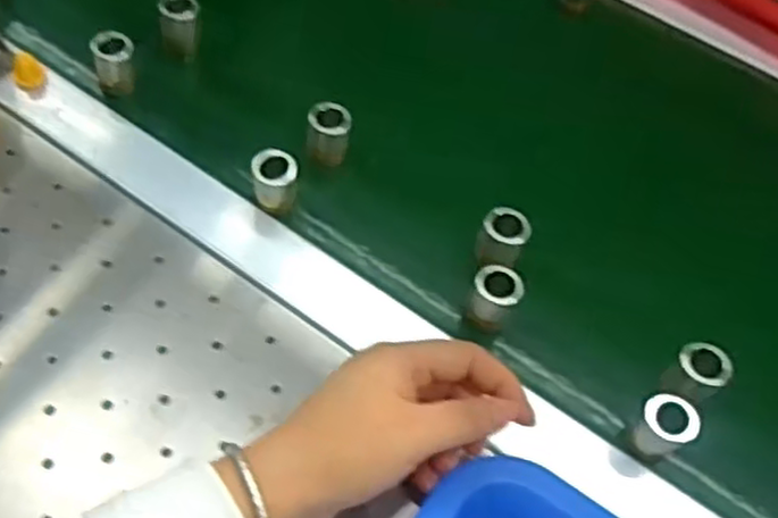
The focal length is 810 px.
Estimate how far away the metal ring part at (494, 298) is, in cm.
42.6
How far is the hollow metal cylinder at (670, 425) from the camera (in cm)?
39.0
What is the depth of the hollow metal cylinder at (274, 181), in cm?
44.8
